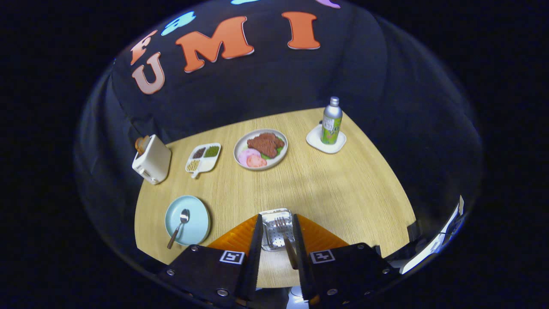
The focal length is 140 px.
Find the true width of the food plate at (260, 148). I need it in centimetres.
21.2 centimetres.
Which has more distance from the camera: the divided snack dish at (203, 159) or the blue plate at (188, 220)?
The divided snack dish.
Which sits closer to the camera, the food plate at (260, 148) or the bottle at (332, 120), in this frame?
The bottle.
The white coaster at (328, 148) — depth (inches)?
18.9 inches.
